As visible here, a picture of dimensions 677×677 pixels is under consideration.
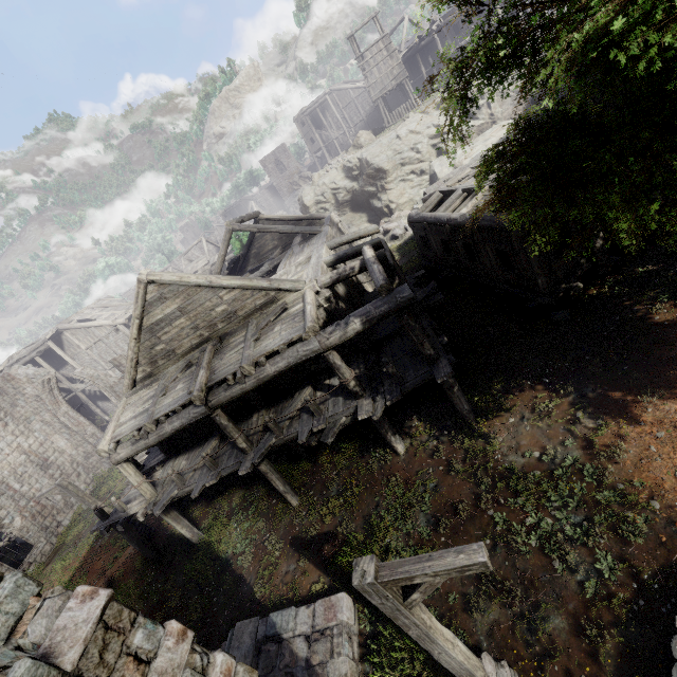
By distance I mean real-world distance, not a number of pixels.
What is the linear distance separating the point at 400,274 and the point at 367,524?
28.7ft

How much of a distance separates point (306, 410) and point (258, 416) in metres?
2.31

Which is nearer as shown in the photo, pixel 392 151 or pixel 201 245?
pixel 392 151

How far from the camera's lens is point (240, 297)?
11.4 metres

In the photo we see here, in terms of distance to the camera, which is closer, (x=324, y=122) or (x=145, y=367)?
(x=145, y=367)

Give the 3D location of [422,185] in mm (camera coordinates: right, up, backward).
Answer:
(6921, 12580, -27859)

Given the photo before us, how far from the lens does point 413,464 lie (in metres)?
10.6

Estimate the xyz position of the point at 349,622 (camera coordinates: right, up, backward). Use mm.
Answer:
(258, -6601, -7867)

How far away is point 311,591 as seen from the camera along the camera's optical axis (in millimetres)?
9242

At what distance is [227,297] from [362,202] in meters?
23.4

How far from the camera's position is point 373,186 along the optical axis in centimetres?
2908

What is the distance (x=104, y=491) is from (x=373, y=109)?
2197 inches

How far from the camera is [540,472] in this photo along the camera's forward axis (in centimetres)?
823

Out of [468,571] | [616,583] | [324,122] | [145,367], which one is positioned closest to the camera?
[468,571]

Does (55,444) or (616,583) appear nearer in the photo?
(616,583)

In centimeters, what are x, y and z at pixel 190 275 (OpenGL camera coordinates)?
(-487, 208, -1117)

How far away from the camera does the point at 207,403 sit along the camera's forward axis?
1059 centimetres

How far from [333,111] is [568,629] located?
5896 cm

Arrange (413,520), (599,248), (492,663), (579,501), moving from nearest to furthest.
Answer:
(492,663)
(579,501)
(413,520)
(599,248)

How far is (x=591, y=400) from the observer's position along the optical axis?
8789mm

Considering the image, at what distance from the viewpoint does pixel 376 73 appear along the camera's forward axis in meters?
32.0

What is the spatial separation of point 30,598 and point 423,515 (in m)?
8.11

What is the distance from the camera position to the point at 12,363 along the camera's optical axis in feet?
105
